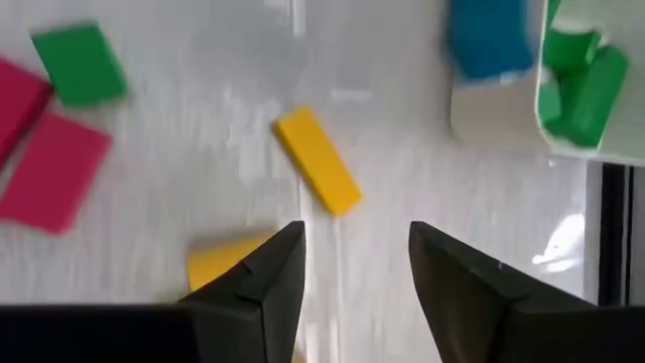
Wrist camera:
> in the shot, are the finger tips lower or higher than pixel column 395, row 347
In the shot, the finger tips appear higher than pixel column 395, row 347.
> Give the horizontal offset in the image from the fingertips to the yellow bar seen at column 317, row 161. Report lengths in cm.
Around 1.3 centimeters left.
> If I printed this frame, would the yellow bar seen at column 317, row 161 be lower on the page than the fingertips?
No.
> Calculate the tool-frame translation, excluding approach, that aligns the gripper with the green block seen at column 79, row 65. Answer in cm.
The gripper should go 13.6 centimeters left and 5.3 centimeters up.
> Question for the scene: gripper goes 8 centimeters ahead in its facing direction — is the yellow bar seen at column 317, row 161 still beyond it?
yes
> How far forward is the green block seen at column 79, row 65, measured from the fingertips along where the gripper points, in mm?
I'd say 82 millimeters.
